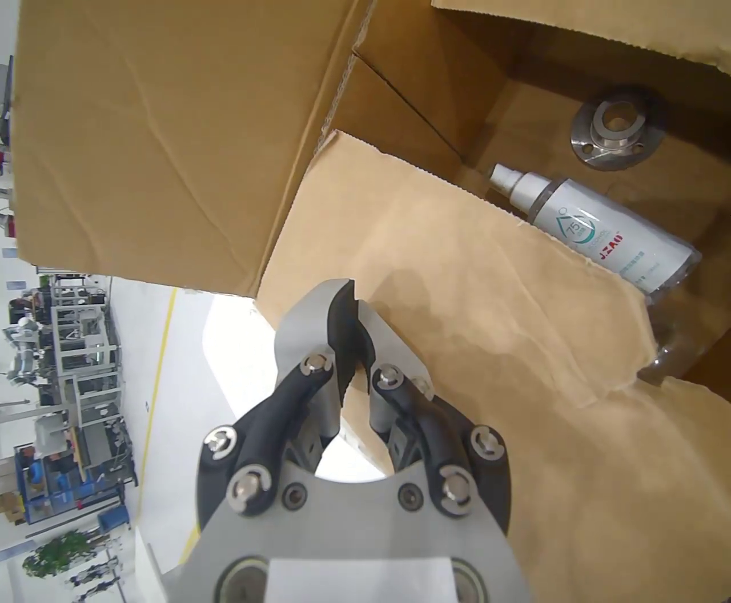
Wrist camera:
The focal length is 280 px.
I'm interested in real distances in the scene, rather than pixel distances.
<question>how far away is the point at [137, 479] from the point at [424, 33]
Round it. Write numbers in words.</question>
<answer>five hundred ninety-four centimetres</answer>
<question>how far away is the point at [80, 289] from the point at [382, 19]
Round it. Write numbers in words.</question>
<answer>six hundred forty centimetres</answer>
<question>how far away is the point at [265, 209] from the point at [148, 465]
Round it. Write numbers in words.</question>
<answer>four hundred eighty centimetres</answer>
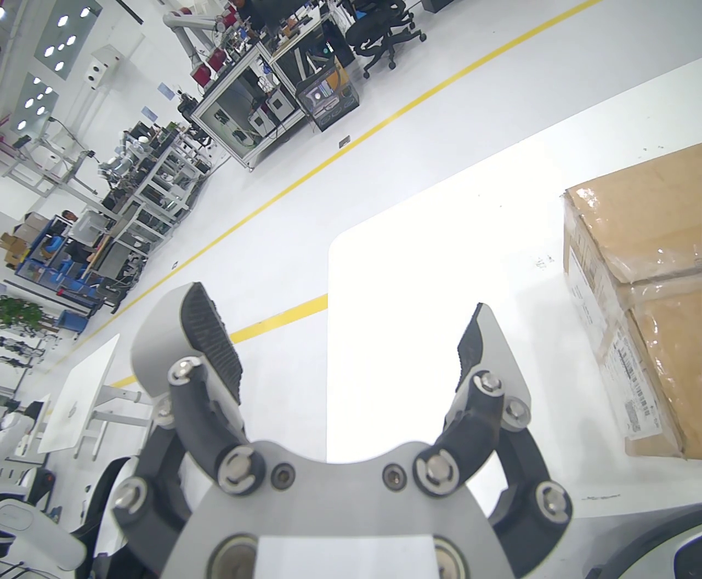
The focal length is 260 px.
<question>how far away is the point at [207, 81] from the point at [172, 43]
Round it. Write numbers in words.</question>
<answer>three hundred eight centimetres</answer>
<question>how far away is the point at [225, 153] from the point at [449, 379]
Round it. Write numbers in words.</question>
<answer>five hundred sixty-six centimetres</answer>
<question>how far away is the point at [230, 283] from the point at [99, 386]
Round it. Write numbers in words.</question>
<answer>one hundred twenty-three centimetres</answer>
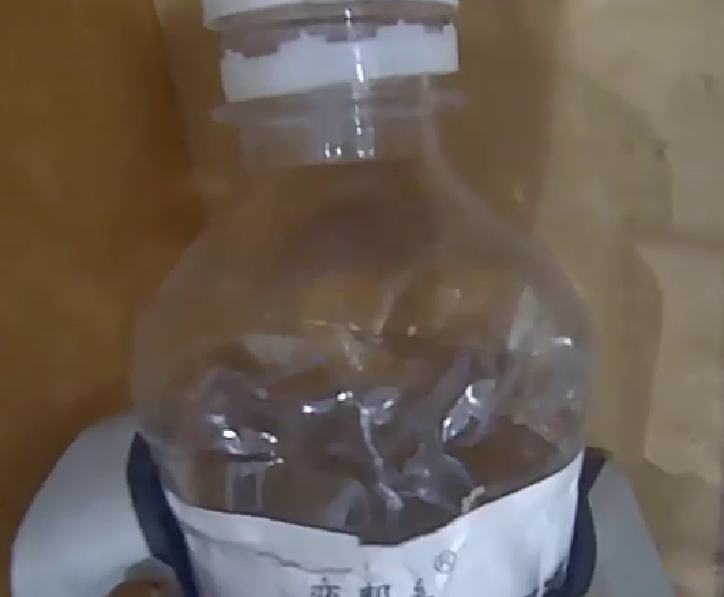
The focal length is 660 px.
<question>how far away is the point at [311, 310] from the point at [357, 590]
Round it. Write numbers in words.</question>
<answer>four centimetres</answer>
<question>how far away is the point at [376, 390] from the point at [364, 315]
Round it. Write numbers in words.</question>
<answer>one centimetre</answer>
<question>how far away is the point at [308, 353] from the point at [276, 36]
Round it. Write numbers in words.</question>
<answer>four centimetres</answer>
